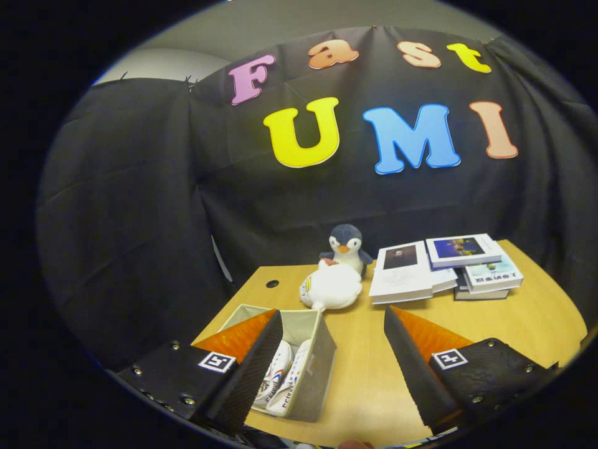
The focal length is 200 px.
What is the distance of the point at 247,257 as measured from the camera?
1081mm

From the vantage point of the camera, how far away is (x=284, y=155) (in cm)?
84.5

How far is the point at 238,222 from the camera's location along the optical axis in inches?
40.82

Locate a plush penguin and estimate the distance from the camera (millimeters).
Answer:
(336, 271), 565 millimeters

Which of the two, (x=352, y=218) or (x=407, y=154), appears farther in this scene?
(x=352, y=218)

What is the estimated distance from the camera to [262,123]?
2.734ft

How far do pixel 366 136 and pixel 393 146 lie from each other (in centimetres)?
11.8

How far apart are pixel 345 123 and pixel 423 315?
821mm

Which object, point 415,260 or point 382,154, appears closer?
point 415,260

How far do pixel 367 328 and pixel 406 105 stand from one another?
91.3cm

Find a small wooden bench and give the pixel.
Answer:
[526, 317]

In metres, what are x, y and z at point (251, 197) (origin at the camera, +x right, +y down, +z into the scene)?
(-0.229, -0.149, 0.961)

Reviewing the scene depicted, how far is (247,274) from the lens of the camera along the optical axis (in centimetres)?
112.5

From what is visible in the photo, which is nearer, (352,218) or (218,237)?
(352,218)

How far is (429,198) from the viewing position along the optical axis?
0.690 m

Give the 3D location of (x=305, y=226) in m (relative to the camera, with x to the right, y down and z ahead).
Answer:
(0.028, 0.011, 0.916)

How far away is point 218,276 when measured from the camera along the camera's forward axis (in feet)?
3.618

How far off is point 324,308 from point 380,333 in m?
0.180

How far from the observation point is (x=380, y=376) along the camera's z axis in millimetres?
281

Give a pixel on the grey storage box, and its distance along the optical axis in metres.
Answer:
(317, 349), 0.295 metres
